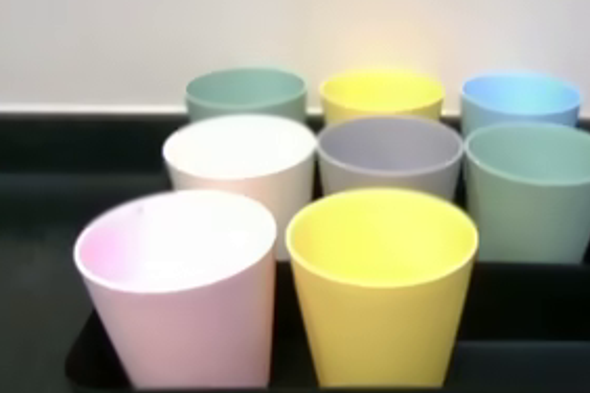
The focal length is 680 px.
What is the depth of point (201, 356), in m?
0.251
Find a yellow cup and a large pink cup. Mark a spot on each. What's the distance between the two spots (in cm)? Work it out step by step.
Yellow cup: pixel (381, 241), depth ~ 29.4 cm
Large pink cup: pixel (172, 256), depth ~ 28.2 cm
Difference in the image plane ~ 8.7 cm
Depth difference = 29.4 - 28.2 = 1.2 cm
Total distance = sqrt(difference in the image plane**2 + depth difference**2) = sqrt(8.7**2 + 1.2**2) = 8.8 cm
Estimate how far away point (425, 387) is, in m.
0.255
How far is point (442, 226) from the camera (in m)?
0.282
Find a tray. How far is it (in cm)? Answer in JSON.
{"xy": [576, 366], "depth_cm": 33.2}
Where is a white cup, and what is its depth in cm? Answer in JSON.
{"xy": [233, 153], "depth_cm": 35.4}
